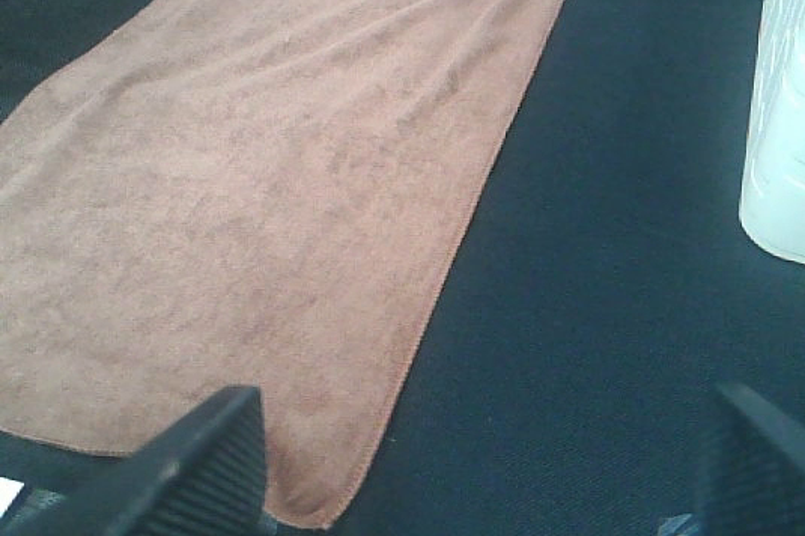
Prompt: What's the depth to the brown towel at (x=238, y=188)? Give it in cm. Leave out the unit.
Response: 48.8

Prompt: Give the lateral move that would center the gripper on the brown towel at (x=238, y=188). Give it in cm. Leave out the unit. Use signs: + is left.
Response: +14.9

